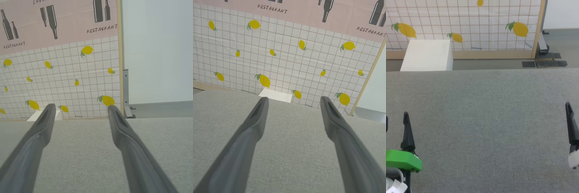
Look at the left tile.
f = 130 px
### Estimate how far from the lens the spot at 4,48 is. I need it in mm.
830 millimetres, roughly.

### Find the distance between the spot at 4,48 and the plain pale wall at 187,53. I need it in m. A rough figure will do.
About 1.23 metres apart.

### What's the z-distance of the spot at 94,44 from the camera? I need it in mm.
795 millimetres, roughly.

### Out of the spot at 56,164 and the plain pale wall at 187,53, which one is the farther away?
I think the plain pale wall at 187,53.

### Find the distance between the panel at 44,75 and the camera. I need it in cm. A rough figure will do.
I'd say 89 centimetres.

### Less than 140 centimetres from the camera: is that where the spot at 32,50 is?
yes

